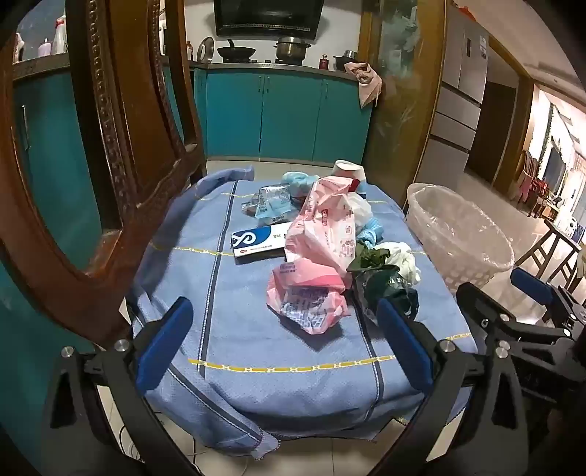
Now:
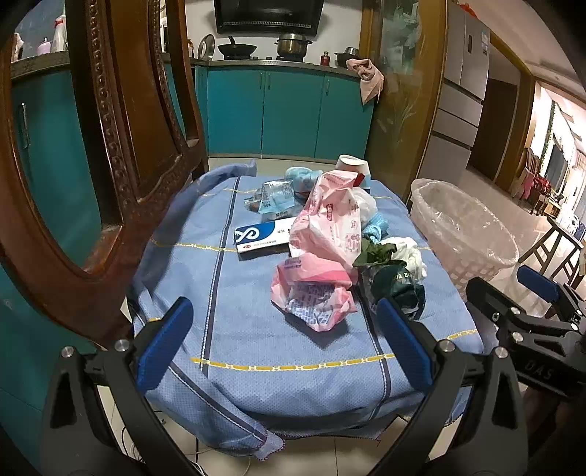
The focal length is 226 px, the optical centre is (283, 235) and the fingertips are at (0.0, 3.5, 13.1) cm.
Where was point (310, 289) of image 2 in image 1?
[304, 294]
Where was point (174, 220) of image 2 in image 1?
[173, 224]
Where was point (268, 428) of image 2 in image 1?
[263, 429]
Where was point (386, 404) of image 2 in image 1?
[379, 405]
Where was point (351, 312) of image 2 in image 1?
[345, 315]
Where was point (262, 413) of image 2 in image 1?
[257, 414]
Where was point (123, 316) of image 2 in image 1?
[122, 318]
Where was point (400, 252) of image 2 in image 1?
[394, 257]
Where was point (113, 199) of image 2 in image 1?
[113, 205]
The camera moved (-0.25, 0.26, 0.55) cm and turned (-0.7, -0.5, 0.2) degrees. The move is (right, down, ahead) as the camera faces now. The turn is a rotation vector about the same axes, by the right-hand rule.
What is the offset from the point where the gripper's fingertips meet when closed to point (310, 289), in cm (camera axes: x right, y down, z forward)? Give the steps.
Same point in image 1: (304, 294)
Lens distortion: small
With the camera's turn undone = (304, 294) rotated by (0.7, 0.5, -0.2) degrees = (306, 291)
Shift in x = 306 − 310 = -4 px, too small to triangulate
Depth by eye ≈ 20.1 cm
Right of the camera = (x − centre x) × depth / focal length = (310 − 283) × 20.1 / 226 = 2.4 cm
Down from the camera = (y − centre y) × depth / focal length = (289 − 235) × 20.1 / 226 = 4.8 cm
From the fingertips = (right, down, depth) − fingertips = (2.4, 4.8, 20.1) − (0.0, 3.5, 13.1) = (2.4, 1.3, 7.0) cm
Is that point where the fingertips would close? no
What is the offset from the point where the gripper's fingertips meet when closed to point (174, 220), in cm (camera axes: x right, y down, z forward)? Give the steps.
Same point in image 1: (173, 224)
Lens distortion: small
With the camera's turn undone = (173, 224) rotated by (0.7, 0.5, -0.2) degrees = (175, 222)
Shift in y = 222 − 220 = 2 px, too small to triangulate
Depth by eye ≈ 31.8 cm
Right of the camera ≈ -16.9 cm
Down from the camera ≈ -2.3 cm
From the fingertips = (right, down, depth) − fingertips = (-16.9, -2.3, 31.8) − (0.0, 3.5, 13.1) = (-16.9, -5.8, 18.7) cm
Is that point where the fingertips would close? no
